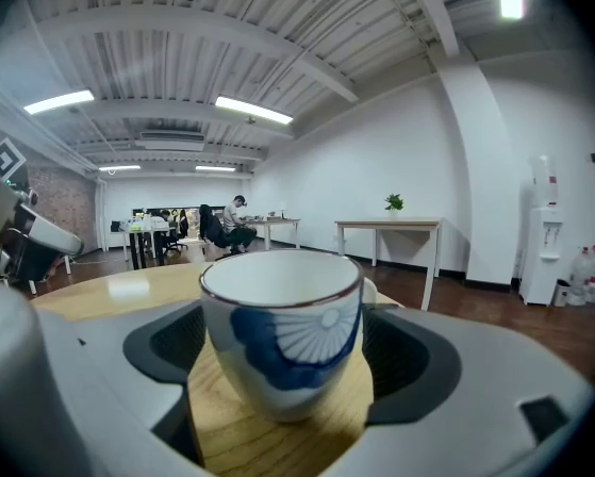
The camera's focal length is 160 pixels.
Query: How far from the camera would you say pixel (156, 147) is?
Result: 2.47 metres.
Query: How far from the camera would you say pixel (167, 187) is?
Result: 4.00 metres.
Query: How far from the camera would you say pixel (174, 105) is?
Result: 1.69 metres.
Query: How far from the camera would you say pixel (149, 184) is?
Result: 3.63 metres.
Query: How far from the camera would you say pixel (148, 145) is?
Result: 2.27 metres.
Query: How far from the camera would you say pixel (426, 178) is?
Result: 1.71 metres.
Query: distance from pixel (246, 233) to pixel (426, 178)?
Result: 2.86 metres.
Query: How far are pixel (148, 145) and pixel (174, 105) from each other?
Result: 1.30 metres.
